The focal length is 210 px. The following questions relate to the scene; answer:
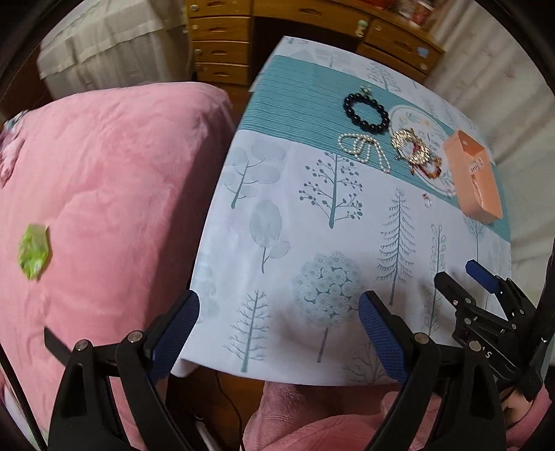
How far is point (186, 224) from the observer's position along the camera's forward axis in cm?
46.9

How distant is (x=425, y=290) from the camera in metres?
0.242

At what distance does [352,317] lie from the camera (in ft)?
0.745

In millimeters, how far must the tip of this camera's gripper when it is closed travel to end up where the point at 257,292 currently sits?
101

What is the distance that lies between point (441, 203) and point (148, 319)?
23.46 inches

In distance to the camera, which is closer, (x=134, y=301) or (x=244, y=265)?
(x=244, y=265)

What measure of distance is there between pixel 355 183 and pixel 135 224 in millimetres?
411

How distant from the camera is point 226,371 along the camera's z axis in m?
0.202

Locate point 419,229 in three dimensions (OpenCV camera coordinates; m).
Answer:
(0.207, -0.008, 0.260)

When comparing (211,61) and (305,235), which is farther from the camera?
(211,61)

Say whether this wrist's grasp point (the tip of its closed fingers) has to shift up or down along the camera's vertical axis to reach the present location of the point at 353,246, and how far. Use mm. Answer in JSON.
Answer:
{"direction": "up", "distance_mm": 21}

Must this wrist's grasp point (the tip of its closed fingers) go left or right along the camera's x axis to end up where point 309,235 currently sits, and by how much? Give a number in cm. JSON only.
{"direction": "right", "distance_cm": 3.8}

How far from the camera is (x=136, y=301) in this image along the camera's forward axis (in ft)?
1.153

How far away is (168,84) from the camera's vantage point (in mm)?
438

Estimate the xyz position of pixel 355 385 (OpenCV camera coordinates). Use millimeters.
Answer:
(99, 191, 208)

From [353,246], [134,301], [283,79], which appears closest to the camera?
[353,246]

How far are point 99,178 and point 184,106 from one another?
273mm

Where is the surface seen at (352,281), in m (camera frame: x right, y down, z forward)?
(0.089, 0.054, 0.236)

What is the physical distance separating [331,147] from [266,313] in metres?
0.231

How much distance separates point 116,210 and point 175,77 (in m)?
1.009

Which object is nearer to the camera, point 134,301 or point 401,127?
point 401,127

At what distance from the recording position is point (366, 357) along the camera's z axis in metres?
0.217

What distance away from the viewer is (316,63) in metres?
0.325

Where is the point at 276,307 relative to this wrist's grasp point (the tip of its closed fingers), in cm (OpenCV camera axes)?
(0.0, 4.4, 9.3)

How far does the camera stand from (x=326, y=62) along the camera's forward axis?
0.329 meters

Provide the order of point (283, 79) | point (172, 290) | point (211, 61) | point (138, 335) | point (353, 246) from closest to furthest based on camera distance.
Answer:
point (138, 335) → point (353, 246) → point (283, 79) → point (172, 290) → point (211, 61)

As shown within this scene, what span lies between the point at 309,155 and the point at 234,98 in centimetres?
102.7
